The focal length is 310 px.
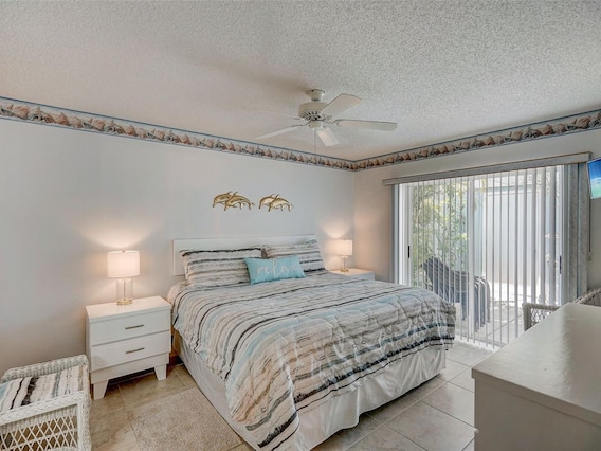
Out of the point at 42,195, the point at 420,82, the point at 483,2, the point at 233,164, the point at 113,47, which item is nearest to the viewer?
the point at 483,2

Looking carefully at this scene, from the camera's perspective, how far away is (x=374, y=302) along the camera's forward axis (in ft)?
8.23

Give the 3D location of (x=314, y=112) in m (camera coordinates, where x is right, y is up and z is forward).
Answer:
(0.11, 0.87, 2.41)

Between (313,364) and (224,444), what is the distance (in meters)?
0.82

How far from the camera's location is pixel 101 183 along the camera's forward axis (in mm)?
3023

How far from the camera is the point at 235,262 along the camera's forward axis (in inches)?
135

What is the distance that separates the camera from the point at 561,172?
296cm

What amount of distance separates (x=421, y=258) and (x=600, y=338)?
2.96 m

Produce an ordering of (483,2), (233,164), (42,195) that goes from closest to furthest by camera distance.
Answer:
(483,2)
(42,195)
(233,164)

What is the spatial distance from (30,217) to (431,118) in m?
3.72

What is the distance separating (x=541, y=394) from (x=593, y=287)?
280 centimetres

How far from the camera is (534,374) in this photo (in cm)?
96

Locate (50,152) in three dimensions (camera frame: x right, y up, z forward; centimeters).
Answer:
(-220, 64, 281)

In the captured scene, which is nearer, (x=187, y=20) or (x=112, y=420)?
(x=187, y=20)

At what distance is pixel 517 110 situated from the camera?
2.76m

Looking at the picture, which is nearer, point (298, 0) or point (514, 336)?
point (298, 0)

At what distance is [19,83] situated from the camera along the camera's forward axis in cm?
232

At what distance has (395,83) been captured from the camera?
226cm

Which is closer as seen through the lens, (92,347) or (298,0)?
(298,0)

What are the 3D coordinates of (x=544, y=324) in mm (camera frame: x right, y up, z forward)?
(1171, -474, 1460)

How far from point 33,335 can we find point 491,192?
4703mm

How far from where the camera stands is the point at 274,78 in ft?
7.20

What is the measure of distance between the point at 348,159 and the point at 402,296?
2853 millimetres
